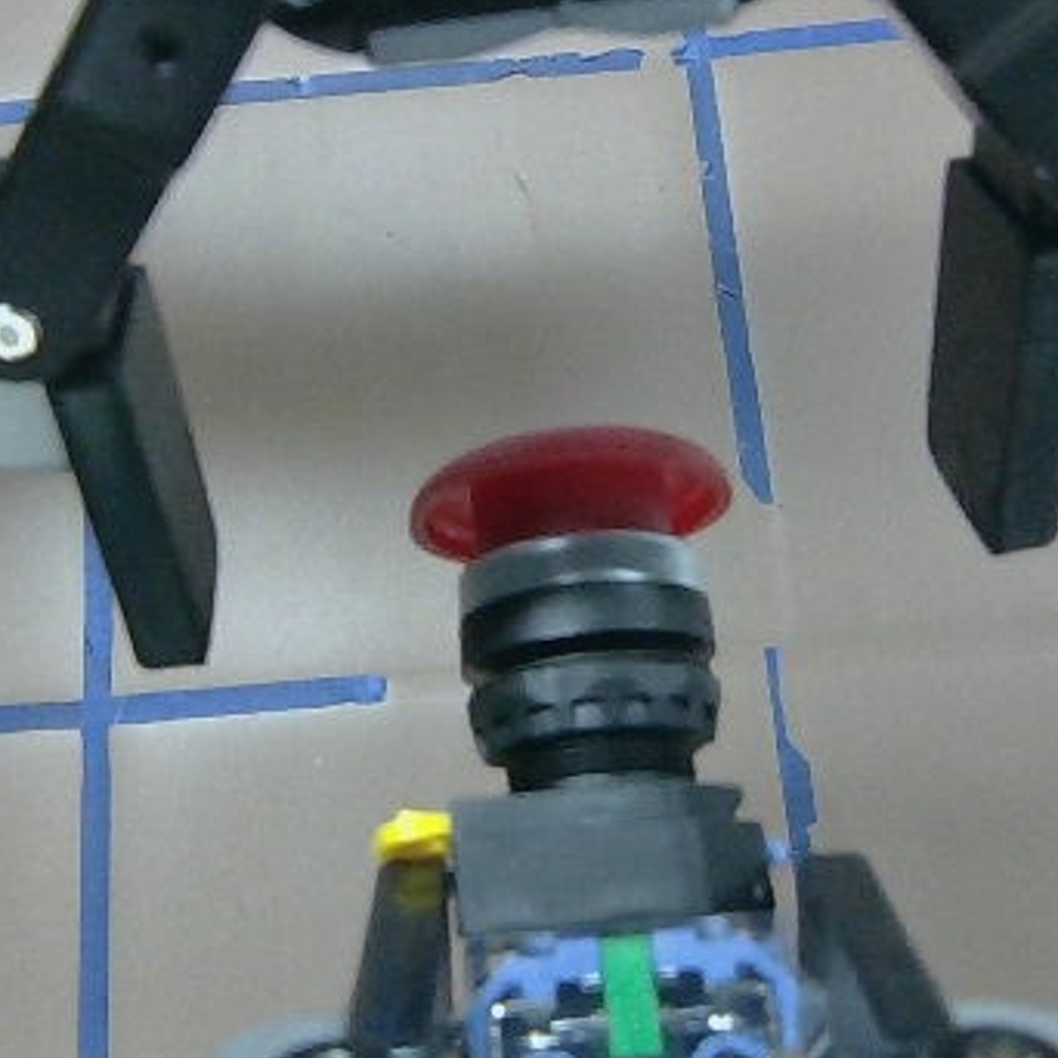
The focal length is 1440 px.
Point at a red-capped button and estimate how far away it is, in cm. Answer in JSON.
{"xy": [567, 481], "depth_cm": 16.0}
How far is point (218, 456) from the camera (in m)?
0.530
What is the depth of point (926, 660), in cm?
49.4
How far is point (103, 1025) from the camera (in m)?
0.470
